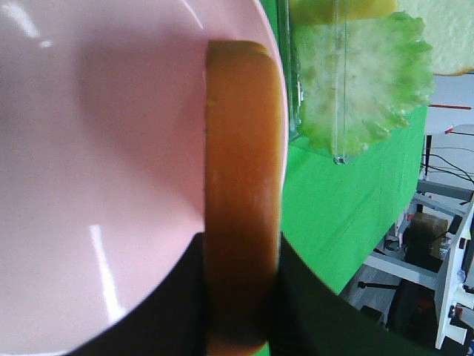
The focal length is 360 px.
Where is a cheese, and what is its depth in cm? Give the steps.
Position in the image: (244, 124)
Opposite edges: (205, 197), (281, 198)
Size in the image = √((281 - 205)² + (198 - 197)²) = 76 px
True size ≈ 1.8 cm
Distance = focal length × true size / size in the image = 360 × 1.8 / 76 = 8.5 cm
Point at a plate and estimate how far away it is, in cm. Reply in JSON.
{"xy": [102, 87], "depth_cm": 15.5}
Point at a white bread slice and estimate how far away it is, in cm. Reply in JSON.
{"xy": [448, 18], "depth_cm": 28.2}
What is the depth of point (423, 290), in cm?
218.0
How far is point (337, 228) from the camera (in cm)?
40.9
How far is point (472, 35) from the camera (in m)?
0.278
